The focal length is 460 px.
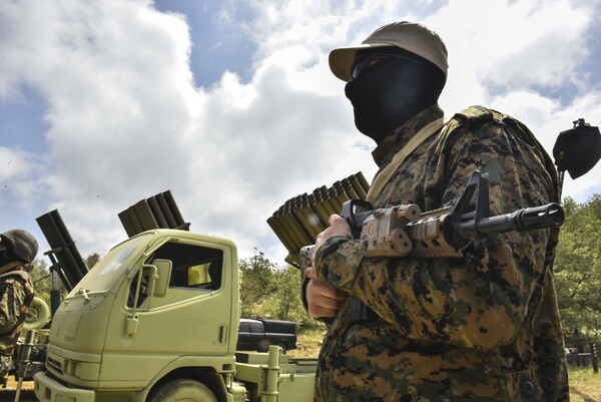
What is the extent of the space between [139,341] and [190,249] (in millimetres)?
1054

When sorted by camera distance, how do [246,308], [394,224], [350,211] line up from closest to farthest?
[394,224] → [350,211] → [246,308]

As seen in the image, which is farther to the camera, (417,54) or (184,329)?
(184,329)

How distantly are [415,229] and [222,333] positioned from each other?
391cm

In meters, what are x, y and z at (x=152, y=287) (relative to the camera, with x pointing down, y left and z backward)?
(0.76, 1.30, -4.07)

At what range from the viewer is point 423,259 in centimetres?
108

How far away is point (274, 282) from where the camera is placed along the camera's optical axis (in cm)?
2238

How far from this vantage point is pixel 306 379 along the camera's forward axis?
5.38 meters

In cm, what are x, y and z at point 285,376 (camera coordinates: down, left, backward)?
(198, 16, -521)

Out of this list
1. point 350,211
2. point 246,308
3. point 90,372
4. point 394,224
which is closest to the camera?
point 394,224

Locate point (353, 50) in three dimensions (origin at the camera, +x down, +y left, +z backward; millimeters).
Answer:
(-571, -200, -1755)

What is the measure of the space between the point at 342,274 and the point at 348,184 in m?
2.96

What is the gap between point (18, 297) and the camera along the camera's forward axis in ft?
16.7

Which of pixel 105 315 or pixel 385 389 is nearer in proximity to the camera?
pixel 385 389

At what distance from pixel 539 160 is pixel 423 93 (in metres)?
0.57

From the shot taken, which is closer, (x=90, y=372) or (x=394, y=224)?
(x=394, y=224)

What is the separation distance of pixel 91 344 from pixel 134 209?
8.29ft

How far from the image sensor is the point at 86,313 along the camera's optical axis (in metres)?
4.05

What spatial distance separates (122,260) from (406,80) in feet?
11.8

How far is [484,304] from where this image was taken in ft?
3.18

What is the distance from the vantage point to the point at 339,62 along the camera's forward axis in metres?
1.93

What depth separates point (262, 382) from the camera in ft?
16.6

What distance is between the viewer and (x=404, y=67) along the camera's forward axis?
1.67 m
